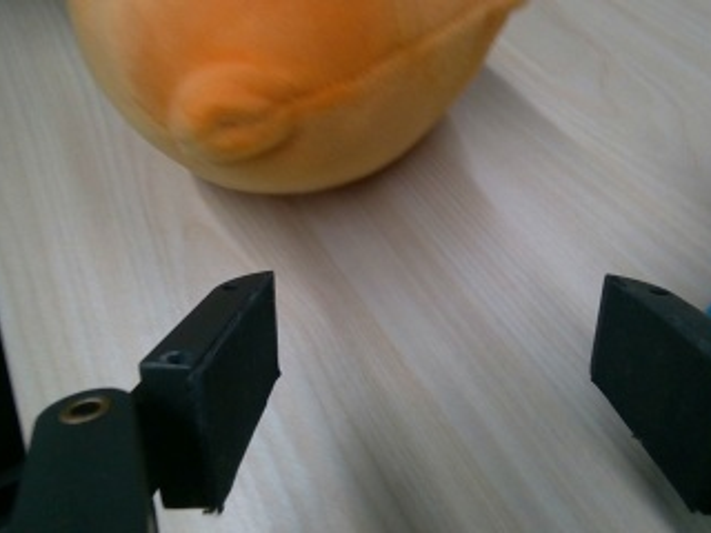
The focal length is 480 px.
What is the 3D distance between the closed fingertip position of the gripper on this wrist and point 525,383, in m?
0.049

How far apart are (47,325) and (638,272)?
0.193 m

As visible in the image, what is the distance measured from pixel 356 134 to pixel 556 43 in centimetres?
13.2

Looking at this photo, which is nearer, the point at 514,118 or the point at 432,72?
the point at 432,72

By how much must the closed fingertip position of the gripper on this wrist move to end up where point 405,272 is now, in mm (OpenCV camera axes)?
(0, -5, 48)

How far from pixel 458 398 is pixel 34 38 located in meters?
0.271

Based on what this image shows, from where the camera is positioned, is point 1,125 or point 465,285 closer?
point 465,285

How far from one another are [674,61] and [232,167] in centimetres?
19.0

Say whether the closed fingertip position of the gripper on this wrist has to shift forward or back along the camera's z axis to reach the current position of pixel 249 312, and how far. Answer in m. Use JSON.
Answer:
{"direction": "back", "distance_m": 0.027}

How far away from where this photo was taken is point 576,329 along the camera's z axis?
0.465 feet

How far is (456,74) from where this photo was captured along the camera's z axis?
146 millimetres

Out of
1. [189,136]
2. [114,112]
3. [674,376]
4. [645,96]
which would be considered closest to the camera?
[674,376]

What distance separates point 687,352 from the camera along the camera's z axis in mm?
68

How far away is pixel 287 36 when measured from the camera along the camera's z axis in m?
0.110

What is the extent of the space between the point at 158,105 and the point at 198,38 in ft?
0.070

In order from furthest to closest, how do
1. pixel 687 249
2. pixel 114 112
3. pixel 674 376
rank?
pixel 114 112 → pixel 687 249 → pixel 674 376

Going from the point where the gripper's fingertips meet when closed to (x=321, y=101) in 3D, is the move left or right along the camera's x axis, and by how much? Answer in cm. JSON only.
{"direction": "left", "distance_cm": 2.5}

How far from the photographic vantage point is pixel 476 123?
19.0 centimetres

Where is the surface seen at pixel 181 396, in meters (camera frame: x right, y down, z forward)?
(-0.023, 0.017, 0.065)

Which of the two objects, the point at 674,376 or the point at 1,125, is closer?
the point at 674,376

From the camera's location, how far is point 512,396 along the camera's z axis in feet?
0.440

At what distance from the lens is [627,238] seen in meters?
0.155

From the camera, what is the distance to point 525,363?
13.9 cm

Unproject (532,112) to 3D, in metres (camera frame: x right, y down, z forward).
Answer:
(0.071, -0.062, 0.190)

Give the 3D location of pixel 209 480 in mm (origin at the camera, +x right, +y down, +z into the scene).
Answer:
(-20, 30, 68)

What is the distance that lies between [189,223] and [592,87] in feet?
0.555

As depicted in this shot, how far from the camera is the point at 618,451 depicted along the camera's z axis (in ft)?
0.404
